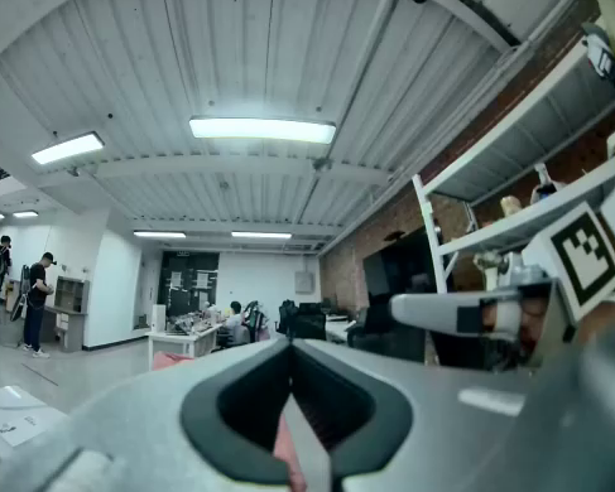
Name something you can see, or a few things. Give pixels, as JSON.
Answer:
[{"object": "pink chair", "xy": [289, 463]}]

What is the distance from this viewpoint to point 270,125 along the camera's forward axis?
4.495ft

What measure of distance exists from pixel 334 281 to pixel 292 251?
1.507 m

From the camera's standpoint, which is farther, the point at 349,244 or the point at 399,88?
the point at 349,244

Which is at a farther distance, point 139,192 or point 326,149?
point 139,192

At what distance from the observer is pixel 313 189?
3.068 meters

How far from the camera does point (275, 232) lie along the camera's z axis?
3.867 metres

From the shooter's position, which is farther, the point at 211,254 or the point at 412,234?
the point at 211,254

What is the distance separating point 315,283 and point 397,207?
3.472 meters

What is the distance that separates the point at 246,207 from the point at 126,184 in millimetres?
2185

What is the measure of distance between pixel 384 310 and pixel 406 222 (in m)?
1.576

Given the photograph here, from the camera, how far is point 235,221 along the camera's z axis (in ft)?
13.117

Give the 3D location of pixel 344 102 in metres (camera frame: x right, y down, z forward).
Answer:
(0.382, -1.377, 1.590)

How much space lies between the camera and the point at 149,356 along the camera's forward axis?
1.529 metres

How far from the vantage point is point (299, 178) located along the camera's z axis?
2.758 m

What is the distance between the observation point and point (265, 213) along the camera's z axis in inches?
148.37

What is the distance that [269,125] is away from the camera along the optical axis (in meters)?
1.369

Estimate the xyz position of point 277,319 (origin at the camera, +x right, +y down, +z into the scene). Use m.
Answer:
(-0.802, 2.035, 4.971)
